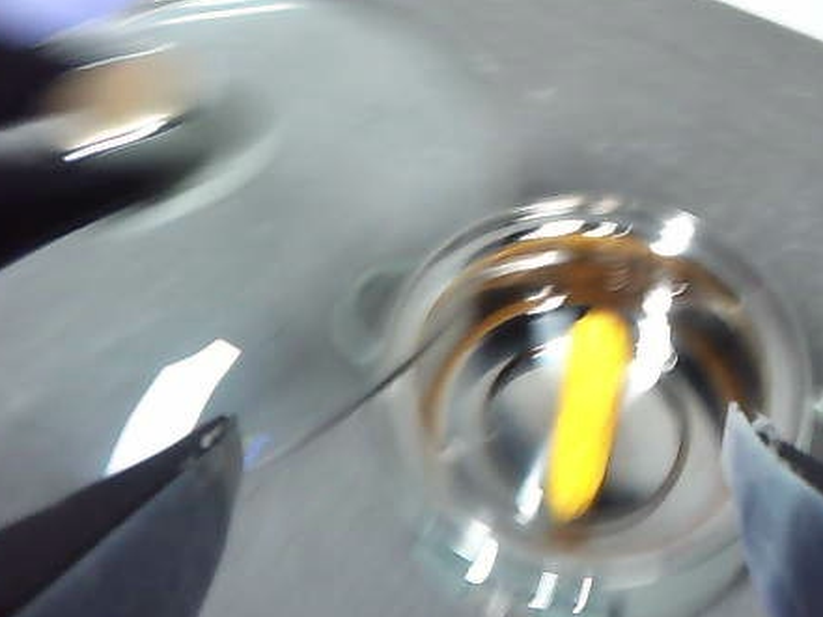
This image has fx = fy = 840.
To reach the corn, which way would the lid need to slide across the image, right or left?
right
Is the corn too wide for fingers limited to a 0.1 meters opening? (Y/N)
N
Depth check: is the corn closer to or farther from the camera than the lid is? Answer closer or farther.
closer
If the robot picked up the pot near (764, 323), which horizontal direction would it need to carry it to reach the corn?
left
